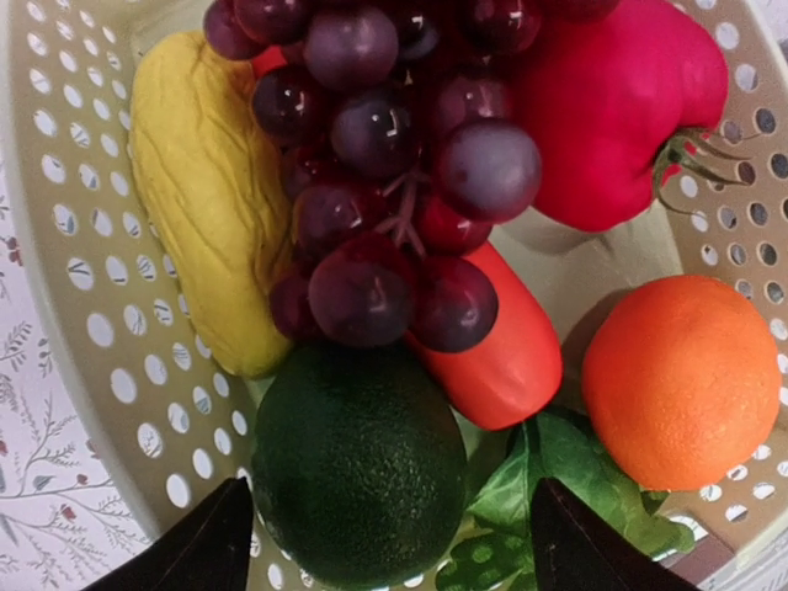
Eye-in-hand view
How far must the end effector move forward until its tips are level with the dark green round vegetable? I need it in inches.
0.3
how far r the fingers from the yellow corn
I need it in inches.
3.7
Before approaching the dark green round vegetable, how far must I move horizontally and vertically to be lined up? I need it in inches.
0.3 left / 0.3 up
